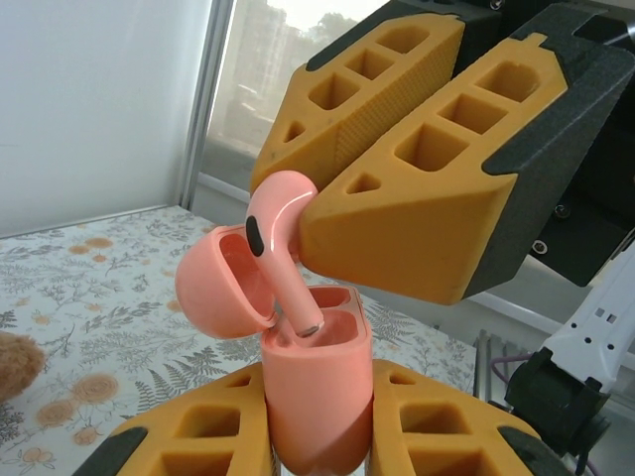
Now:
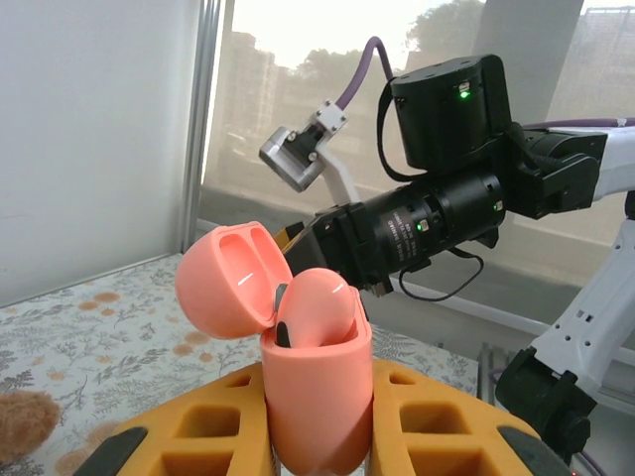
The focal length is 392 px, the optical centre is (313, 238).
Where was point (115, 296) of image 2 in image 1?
[108, 242]
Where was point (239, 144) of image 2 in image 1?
[249, 97]
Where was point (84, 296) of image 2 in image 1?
[75, 238]
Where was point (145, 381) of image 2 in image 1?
[136, 334]
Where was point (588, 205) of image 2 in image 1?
moved
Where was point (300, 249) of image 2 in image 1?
moved
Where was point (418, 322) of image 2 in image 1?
[417, 302]
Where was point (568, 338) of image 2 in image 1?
[588, 340]
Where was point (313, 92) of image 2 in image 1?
hidden
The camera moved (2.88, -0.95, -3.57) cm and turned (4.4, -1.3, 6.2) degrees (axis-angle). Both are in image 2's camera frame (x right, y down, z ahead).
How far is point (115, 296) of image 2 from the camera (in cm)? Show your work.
Match in image 1: (108, 242)
Lens distortion: small
With the camera's turn undone = (108, 242) rotated by (-4.4, 1.3, -6.2) degrees = (121, 293)
Parallax in x = 121 - 115 = 6 px, too small to triangulate
Estimated depth ≈ 70.3 cm
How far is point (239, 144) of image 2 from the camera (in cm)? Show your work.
Match in image 1: (249, 97)
Lens distortion: small
With the camera's turn undone = (249, 97) rotated by (-4.4, 1.3, -6.2) degrees = (247, 138)
Parallax in x = 247 - 239 = 8 px, too small to triangulate
Estimated depth ≈ 95.1 cm
